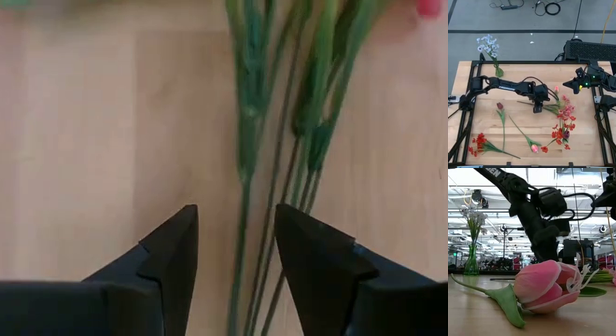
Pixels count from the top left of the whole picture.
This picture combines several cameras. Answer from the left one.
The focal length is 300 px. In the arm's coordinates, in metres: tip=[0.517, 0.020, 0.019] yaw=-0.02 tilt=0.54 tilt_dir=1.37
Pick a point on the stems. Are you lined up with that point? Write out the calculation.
Stems: at (245, 204)
Going straight down, the gripper lands at: (231, 224)
Gap right in the picture ≈ 0.006 m
Gap up in the picture ≈ 0.008 m
Picture right, in the arm's axes = (cos(yaw), sin(yaw)) = (cos(-0.02), sin(-0.02)) = (1.000, -0.020)
Picture up, in the arm's axes = (-sin(yaw), cos(yaw)) = (0.020, 1.000)
Move = gap right · picture right + gap up · picture up = 0.006 · (1.000, -0.020) + 0.008 · (0.020, 1.000) = (0.006, 0.008) m
Target = tip + move = (0.517, 0.020) + (0.006, 0.008) = (0.523, 0.028) m
Length of the move = √(0.006² + 0.008²) = 0.010 m
Lined up (within 0.02 m)? 0.010 < 0.02, so yes
